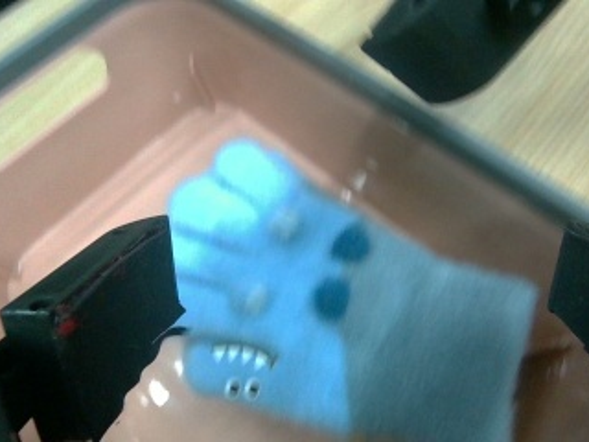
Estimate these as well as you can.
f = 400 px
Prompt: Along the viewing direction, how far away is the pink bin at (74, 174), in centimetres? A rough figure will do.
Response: 24 centimetres

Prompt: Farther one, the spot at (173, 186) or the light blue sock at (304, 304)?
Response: the spot at (173, 186)

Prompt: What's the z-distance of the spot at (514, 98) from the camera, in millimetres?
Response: 234 millimetres

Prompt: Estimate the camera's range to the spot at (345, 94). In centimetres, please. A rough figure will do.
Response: 16 centimetres

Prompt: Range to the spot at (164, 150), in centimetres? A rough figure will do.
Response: 26 centimetres

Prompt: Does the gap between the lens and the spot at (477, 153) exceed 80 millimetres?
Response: yes

